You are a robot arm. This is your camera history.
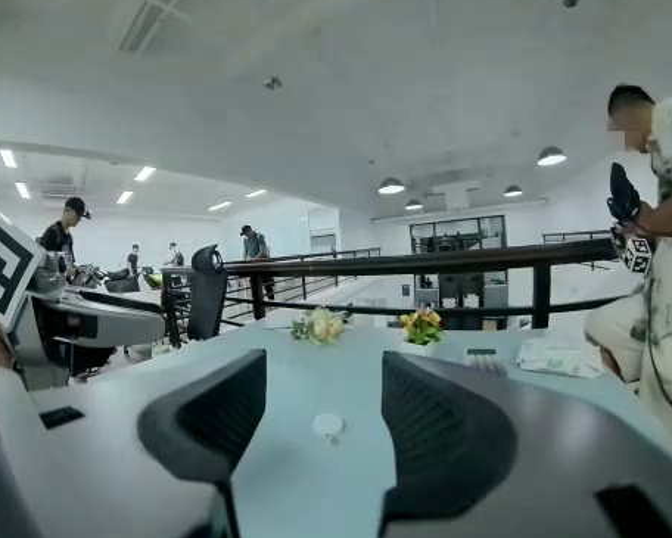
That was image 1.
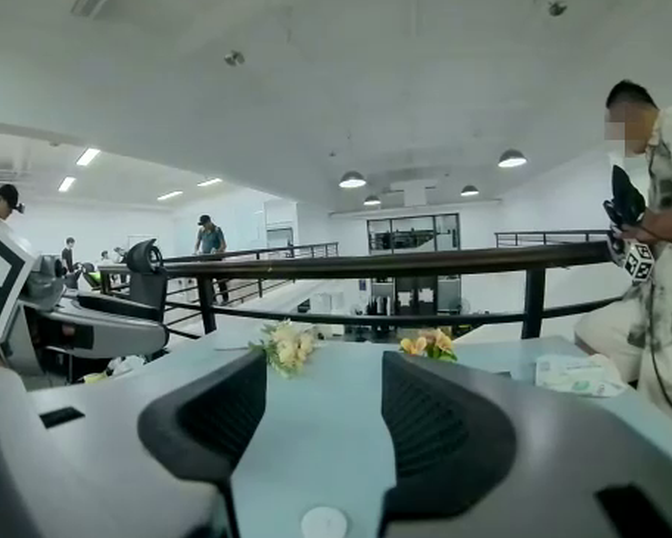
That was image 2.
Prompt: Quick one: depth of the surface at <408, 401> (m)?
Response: 0.08

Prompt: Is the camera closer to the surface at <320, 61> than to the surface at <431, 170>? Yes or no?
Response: yes

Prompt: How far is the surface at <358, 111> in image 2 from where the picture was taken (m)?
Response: 3.16

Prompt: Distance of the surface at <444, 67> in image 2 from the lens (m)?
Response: 2.19

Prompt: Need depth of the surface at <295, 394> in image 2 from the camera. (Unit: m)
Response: 0.45

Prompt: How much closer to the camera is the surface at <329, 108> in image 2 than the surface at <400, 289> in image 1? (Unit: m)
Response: 3.93

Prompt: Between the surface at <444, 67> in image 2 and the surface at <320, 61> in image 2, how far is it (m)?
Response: 1.71

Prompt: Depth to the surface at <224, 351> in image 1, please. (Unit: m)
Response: 0.67

